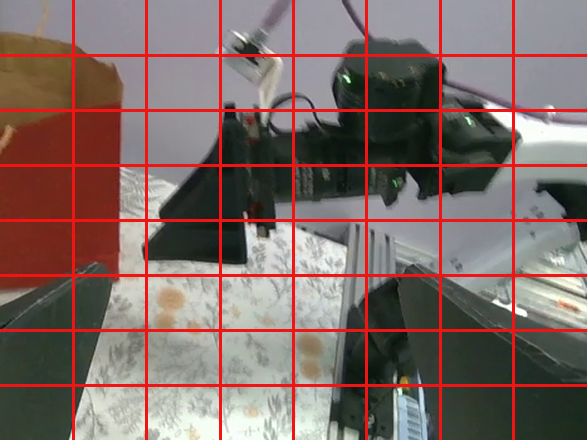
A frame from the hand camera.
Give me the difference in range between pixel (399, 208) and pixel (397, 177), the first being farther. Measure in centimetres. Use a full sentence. Relative to the camera, pixel (399, 208) is deeper than pixel (397, 177) by 52cm.
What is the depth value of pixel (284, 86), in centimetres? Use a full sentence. The estimated depth of pixel (284, 86) from the camera is 80cm.
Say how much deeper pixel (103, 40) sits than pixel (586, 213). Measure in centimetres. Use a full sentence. Subtracting the depth of pixel (586, 213) from that of pixel (103, 40) gives 28cm.
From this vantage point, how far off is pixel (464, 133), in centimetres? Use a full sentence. From the viewpoint of this photo, pixel (464, 133) is 38cm away.
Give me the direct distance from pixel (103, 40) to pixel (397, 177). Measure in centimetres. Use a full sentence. The direct distance between pixel (103, 40) and pixel (397, 177) works out to 64cm.
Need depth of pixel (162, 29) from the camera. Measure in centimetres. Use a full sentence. In this image, the depth of pixel (162, 29) is roughly 78cm.
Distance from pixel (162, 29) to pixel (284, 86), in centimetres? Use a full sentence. Measured point to point, pixel (284, 86) and pixel (162, 29) are 22cm apart.
